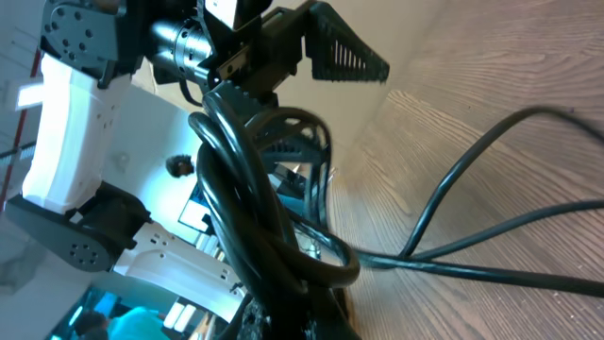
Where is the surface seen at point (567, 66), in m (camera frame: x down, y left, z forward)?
(-0.122, -0.321, 0.365)

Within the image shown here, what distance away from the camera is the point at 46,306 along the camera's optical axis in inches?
157.81

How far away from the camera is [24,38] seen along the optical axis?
307.6 cm

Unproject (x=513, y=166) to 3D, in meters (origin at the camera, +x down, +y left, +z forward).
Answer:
(-0.002, -0.257, 0.366)

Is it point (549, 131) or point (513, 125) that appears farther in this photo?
point (513, 125)

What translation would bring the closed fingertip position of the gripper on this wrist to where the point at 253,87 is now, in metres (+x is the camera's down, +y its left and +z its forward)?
(-0.098, 0.036, 0.146)

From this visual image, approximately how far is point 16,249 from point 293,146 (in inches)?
215.43

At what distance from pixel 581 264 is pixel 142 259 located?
45.8cm

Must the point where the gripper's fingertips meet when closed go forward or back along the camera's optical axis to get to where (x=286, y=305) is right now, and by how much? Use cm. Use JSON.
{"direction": "back", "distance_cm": 2.5}

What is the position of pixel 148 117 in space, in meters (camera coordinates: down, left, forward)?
(-0.625, 1.862, 3.764)

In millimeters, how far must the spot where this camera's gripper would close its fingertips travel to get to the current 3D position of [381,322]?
413

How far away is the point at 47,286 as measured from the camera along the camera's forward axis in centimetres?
409.6

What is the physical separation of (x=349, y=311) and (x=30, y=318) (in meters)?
5.131

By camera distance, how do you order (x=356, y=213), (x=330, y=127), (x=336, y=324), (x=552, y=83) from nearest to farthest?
(x=336, y=324)
(x=552, y=83)
(x=356, y=213)
(x=330, y=127)

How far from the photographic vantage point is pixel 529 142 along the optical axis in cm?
36.2

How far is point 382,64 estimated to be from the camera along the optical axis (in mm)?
242

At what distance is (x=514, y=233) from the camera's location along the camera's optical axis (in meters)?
0.323

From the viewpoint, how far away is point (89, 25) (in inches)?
9.56

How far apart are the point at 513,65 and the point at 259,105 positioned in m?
0.446

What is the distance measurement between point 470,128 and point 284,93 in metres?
0.550

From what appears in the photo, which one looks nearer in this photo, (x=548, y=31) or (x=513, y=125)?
(x=513, y=125)

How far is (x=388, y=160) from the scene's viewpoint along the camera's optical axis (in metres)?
0.680

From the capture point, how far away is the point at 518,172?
355 millimetres

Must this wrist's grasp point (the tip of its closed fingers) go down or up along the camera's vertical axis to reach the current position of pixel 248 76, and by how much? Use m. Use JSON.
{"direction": "up", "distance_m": 0.105}

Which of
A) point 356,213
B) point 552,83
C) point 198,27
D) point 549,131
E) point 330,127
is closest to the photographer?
point 198,27

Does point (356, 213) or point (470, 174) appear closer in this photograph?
point (470, 174)

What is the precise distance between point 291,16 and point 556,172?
0.308 m
